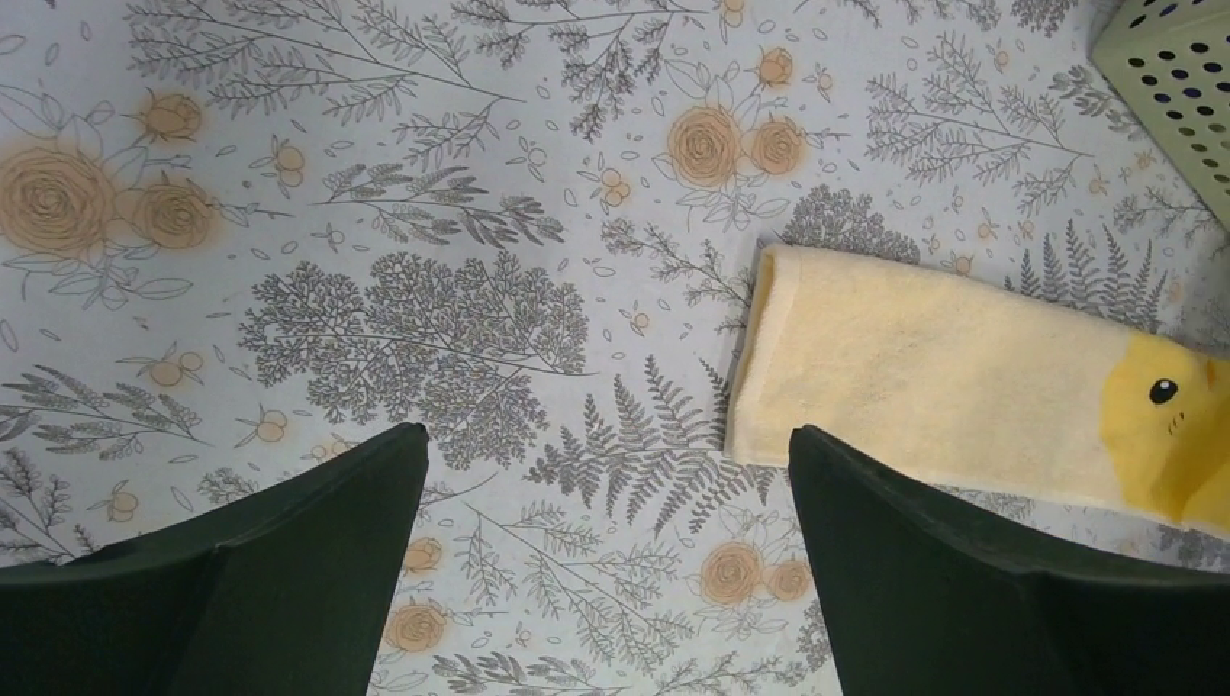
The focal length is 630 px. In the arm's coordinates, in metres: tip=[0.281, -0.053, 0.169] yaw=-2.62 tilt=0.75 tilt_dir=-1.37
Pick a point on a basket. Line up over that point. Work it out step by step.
Basket: pixel (1164, 42)
Going straight down, the gripper lands at: (519, 340)
Gap right in the image ≈ 0.345 m
Gap up in the image ≈ 0.156 m
Image right, in the arm's axes = (cos(yaw), sin(yaw)) = (cos(-2.62), sin(-2.62)) = (-0.867, -0.498)
Image up, in the arm's axes = (-sin(yaw), cos(yaw)) = (0.498, -0.867)
Move = gap right · image right + gap up · image up = 0.345 · (-0.867, -0.498) + 0.156 · (0.498, -0.867) = (-0.221, -0.307) m
Goal = tip + move = (0.281, -0.053) + (-0.221, -0.307) = (0.060, -0.360) m
Distance to move = √((-0.221)² + (-0.307)²) = 0.378 m
Lined up to begin with (within 0.02 m)? 0.378 ≥ 0.02, so no
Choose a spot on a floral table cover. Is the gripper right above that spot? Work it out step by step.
Floral table cover: pixel (377, 213)
Going straight down, the gripper lands at: (519, 340)
Gap right in the image ≈ -0.061 m
Gap up in the image ≈ 0.060 m
Image right, in the arm's axes = (cos(yaw), sin(yaw)) = (cos(-2.62), sin(-2.62)) = (-0.867, -0.498)
Image up, in the arm's axes = (-sin(yaw), cos(yaw)) = (0.498, -0.867)
Move = gap right · image right + gap up · image up = -0.061 · (-0.867, -0.498) + 0.060 · (0.498, -0.867) = (0.083, -0.022) m
Goal = tip + move = (0.281, -0.053) + (0.083, -0.022) = (0.364, -0.075) m
Distance to move = √(0.083² + (-0.022)²) = 0.086 m
Lined up (within 0.02 m)? 0.086 ≥ 0.02, so no
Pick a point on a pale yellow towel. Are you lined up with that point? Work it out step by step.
Pale yellow towel: pixel (1005, 395)
Going straight down, the gripper lands at: (519, 340)
Gap right in the image ≈ 0.308 m
Gap up in the image ≈ -0.047 m
Image right, in the arm's axes = (cos(yaw), sin(yaw)) = (cos(-2.62), sin(-2.62)) = (-0.867, -0.498)
Image up, in the arm's axes = (-sin(yaw), cos(yaw)) = (0.498, -0.867)
Move = gap right · image right + gap up · image up = 0.308 · (-0.867, -0.498) + (-0.047) · (0.498, -0.867) = (-0.290, -0.113) m
Goal = tip + move = (0.281, -0.053) + (-0.290, -0.113) = (-0.009, -0.166) m
Distance to move = √((-0.290)² + (-0.113)²) = 0.311 m
Lined up (within 0.02 m)? 0.311 ≥ 0.02, so no
